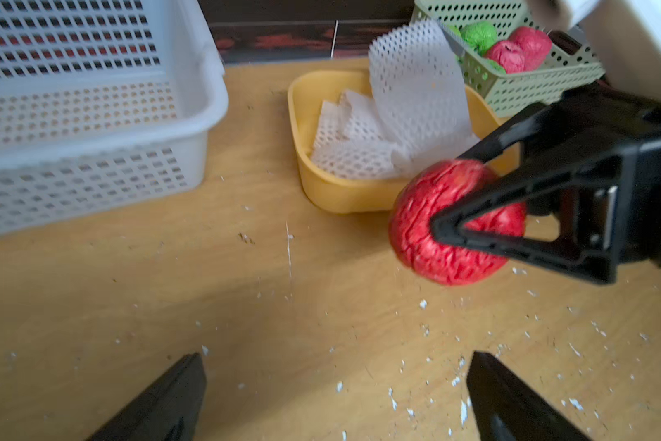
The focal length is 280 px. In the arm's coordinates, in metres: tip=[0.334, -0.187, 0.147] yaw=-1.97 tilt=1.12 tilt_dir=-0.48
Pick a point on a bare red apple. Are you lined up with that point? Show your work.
Bare red apple: pixel (423, 234)
Where the gripper would land if it went straight down: (298, 404)
Gap right in the picture ≈ 0.055 m
Gap up in the picture ≈ 0.067 m
Picture right, in the arm's axes = (cos(yaw), sin(yaw)) = (cos(-1.97), sin(-1.97)) = (-0.389, -0.921)
Picture up, in the arm's axes = (-sin(yaw), cos(yaw)) = (0.921, -0.389)
Move = gap right × picture right + gap up × picture up = 0.055 × (-0.389, -0.921) + 0.067 × (0.921, -0.389) = (0.040, -0.077) m
New position = tip + move = (0.334, -0.187) + (0.040, -0.077) = (0.374, -0.264) m
Length of the move = √(0.040² + (-0.077)²) = 0.087 m
Lined up (within 0.02 m)? 0.087 ≥ 0.02, so no
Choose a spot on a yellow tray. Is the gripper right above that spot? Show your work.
Yellow tray: pixel (336, 195)
Where the gripper would land if it went straight down: (298, 404)
Gap right in the picture ≈ 0.022 m
Gap up in the picture ≈ 0.153 m
Picture right, in the arm's axes = (cos(yaw), sin(yaw)) = (cos(-1.97), sin(-1.97)) = (-0.389, -0.921)
Picture up, in the arm's axes = (-sin(yaw), cos(yaw)) = (0.921, -0.389)
Move = gap right × picture right + gap up × picture up = 0.022 × (-0.389, -0.921) + 0.153 × (0.921, -0.389) = (0.132, -0.080) m
New position = tip + move = (0.334, -0.187) + (0.132, -0.080) = (0.466, -0.267) m
Length of the move = √(0.132² + (-0.080)²) = 0.154 m
Lined up (within 0.02 m)? 0.154 ≥ 0.02, so no
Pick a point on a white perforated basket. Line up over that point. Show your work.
White perforated basket: pixel (203, 122)
Where the gripper would land if it went straight down: (298, 404)
Gap right in the picture ≈ -0.087 m
Gap up in the picture ≈ 0.148 m
Picture right, in the arm's axes = (cos(yaw), sin(yaw)) = (cos(-1.97), sin(-1.97)) = (-0.389, -0.921)
Picture up, in the arm's axes = (-sin(yaw), cos(yaw)) = (0.921, -0.389)
Move = gap right × picture right + gap up × picture up = -0.087 × (-0.389, -0.921) + 0.148 × (0.921, -0.389) = (0.170, 0.023) m
New position = tip + move = (0.334, -0.187) + (0.170, 0.023) = (0.504, -0.164) m
Length of the move = √(0.170² + 0.023²) = 0.172 m
Lined up already (within 0.02 m)? 0.172 ≥ 0.02, so no
